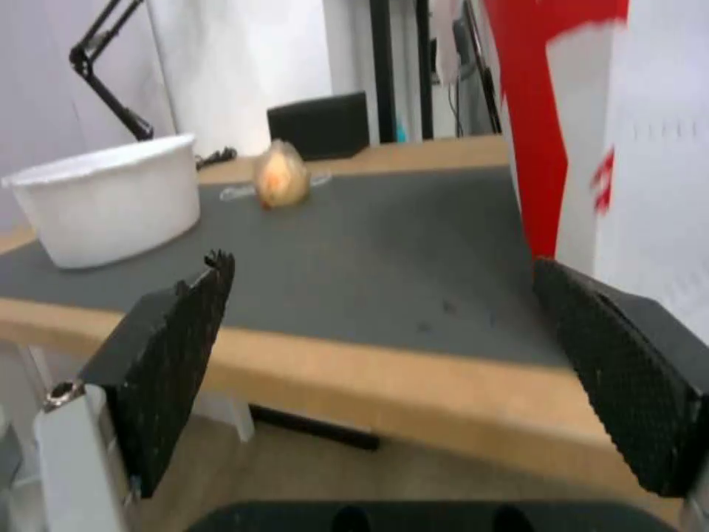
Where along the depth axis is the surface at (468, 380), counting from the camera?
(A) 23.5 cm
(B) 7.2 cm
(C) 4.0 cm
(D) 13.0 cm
A
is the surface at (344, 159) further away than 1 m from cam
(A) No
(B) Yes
A
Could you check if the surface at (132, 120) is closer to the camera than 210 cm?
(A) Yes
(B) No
A
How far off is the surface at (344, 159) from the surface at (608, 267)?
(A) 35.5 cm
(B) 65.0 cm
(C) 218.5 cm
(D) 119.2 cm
B
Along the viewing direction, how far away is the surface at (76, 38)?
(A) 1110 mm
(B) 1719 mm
A
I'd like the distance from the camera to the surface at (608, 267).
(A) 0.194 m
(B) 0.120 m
A
